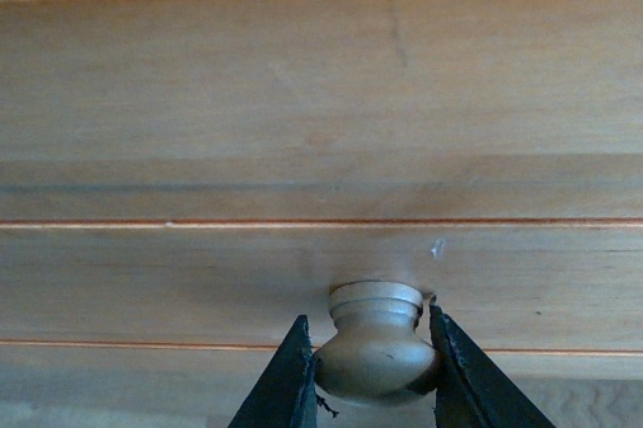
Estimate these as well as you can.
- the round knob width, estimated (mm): 17
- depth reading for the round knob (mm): 84
